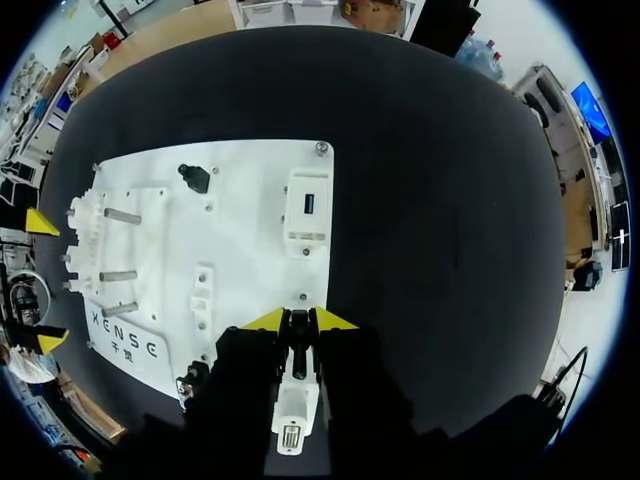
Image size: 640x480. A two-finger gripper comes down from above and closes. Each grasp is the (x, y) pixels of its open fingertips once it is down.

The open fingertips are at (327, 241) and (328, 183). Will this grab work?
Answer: No

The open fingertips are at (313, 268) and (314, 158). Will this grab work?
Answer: Yes

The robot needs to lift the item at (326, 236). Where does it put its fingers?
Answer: [[272, 208], [345, 213]]

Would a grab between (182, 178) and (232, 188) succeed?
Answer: Yes

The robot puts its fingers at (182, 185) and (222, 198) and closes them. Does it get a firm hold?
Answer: Yes

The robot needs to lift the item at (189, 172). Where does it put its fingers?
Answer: [[181, 201], [229, 167]]

